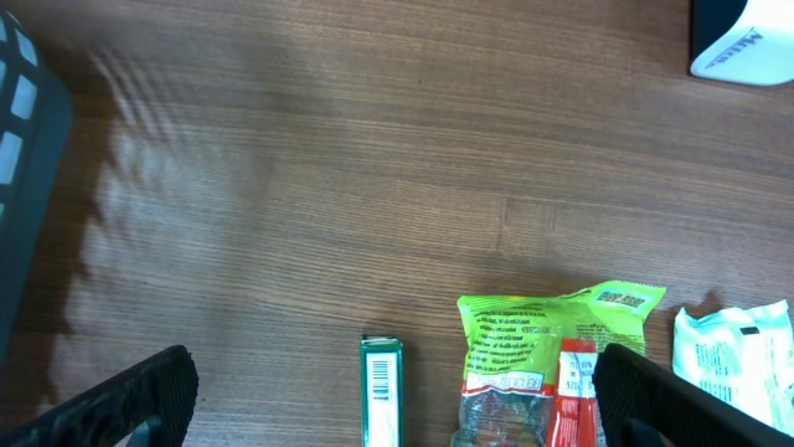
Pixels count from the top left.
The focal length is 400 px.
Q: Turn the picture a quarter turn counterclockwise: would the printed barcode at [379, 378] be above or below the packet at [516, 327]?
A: Below.
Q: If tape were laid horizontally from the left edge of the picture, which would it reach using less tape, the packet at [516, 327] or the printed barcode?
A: The printed barcode.
